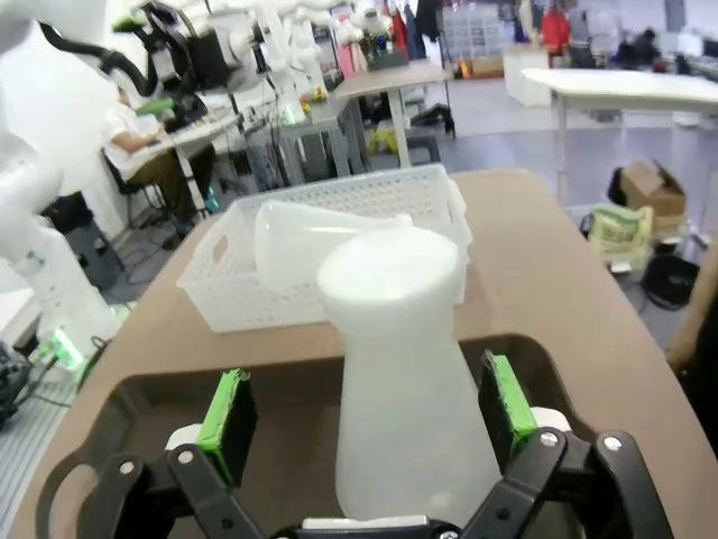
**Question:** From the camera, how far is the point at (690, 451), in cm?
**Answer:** 20

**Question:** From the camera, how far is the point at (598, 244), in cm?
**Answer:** 152

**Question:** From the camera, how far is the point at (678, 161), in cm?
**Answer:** 268

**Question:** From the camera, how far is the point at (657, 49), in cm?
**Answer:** 431

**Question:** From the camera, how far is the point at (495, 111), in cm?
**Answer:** 456

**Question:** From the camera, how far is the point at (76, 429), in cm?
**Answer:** 33

